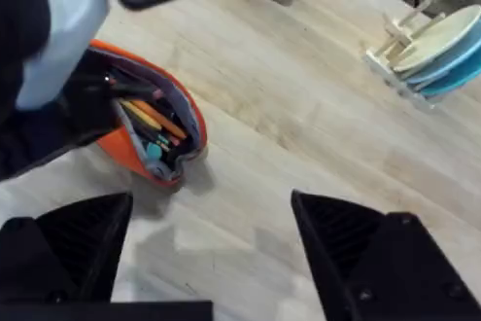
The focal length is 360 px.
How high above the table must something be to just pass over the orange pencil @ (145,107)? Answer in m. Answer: 0.037 m.
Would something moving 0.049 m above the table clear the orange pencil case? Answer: No.
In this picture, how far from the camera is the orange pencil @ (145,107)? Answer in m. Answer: 0.429 m.
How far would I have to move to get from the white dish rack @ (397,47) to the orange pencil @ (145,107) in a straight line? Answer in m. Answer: 0.385 m.
